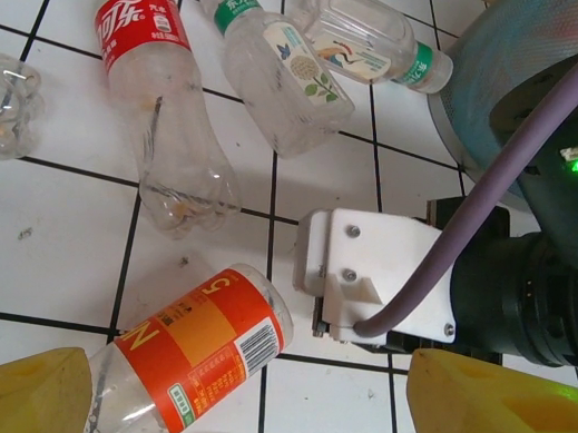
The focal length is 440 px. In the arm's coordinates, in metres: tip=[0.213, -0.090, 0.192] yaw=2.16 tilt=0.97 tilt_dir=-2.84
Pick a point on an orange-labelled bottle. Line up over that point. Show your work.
Orange-labelled bottle: pixel (195, 354)
Going straight down, the gripper lands at: (140, 397)
Gap right in the picture ≈ 0.024 m
Gap up in the picture ≈ 0.020 m
Picture right, in the arm's axes = (cos(yaw), sin(yaw)) = (cos(2.16), sin(2.16)) = (-0.556, 0.831)
Picture up, in the arm's axes = (-sin(yaw), cos(yaw)) = (-0.831, -0.556)
Move = gap right * picture right + gap up * picture up = 0.024 * (-0.556, 0.831) + 0.020 * (-0.831, -0.556) = (-0.030, 0.009) m
Goal = tip + move = (0.213, -0.090) + (-0.030, 0.009) = (0.183, -0.081) m
Length of the move = sqrt((-0.030)^2 + 0.009^2) = 0.031 m
Lined up before the move (within 0.02 m)? 0.031 >= 0.02, so no
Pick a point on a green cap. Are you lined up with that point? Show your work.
Green cap: pixel (420, 65)
Going straight down, the gripper lands at: (140, 397)
Gap right in the picture ≈ 0.235 m
Gap up in the picture ≈ 0.296 m
Picture right, in the arm's axes = (cos(yaw), sin(yaw)) = (cos(2.16), sin(2.16)) = (-0.556, 0.831)
Picture up, in the arm's axes = (-sin(yaw), cos(yaw)) = (-0.831, -0.556)
Move = gap right * picture right + gap up * picture up = 0.235 * (-0.556, 0.831) + 0.296 * (-0.831, -0.556) = (-0.377, 0.031) m
Goal = tip + move = (0.213, -0.090) + (-0.377, 0.031) = (-0.164, -0.059) m
Length of the move = sqrt((-0.377)^2 + 0.031^2) = 0.378 m
Lined up (within 0.02 m)? 0.378 >= 0.02, so no
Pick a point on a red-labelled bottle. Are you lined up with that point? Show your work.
Red-labelled bottle: pixel (152, 65)
Going straight down, the gripper lands at: (140, 397)
Gap right in the picture ≈ -0.013 m (measured in the arm's xy plane; from this camera angle, the point appears right of the landing spot)
Gap up in the picture ≈ 0.194 m
Picture right, in the arm's axes = (cos(yaw), sin(yaw)) = (cos(2.16), sin(2.16)) = (-0.556, 0.831)
Picture up, in the arm's axes = (-sin(yaw), cos(yaw)) = (-0.831, -0.556)
Move = gap right * picture right + gap up * picture up = -0.013 * (-0.556, 0.831) + 0.194 * (-0.831, -0.556) = (-0.154, -0.119) m
Goal = tip + move = (0.213, -0.090) + (-0.154, -0.119) = (0.059, -0.209) m
Length of the move = sqrt((-0.154)^2 + (-0.119)^2) = 0.195 m
Lined up (within 0.02 m)? 0.195 >= 0.02, so no
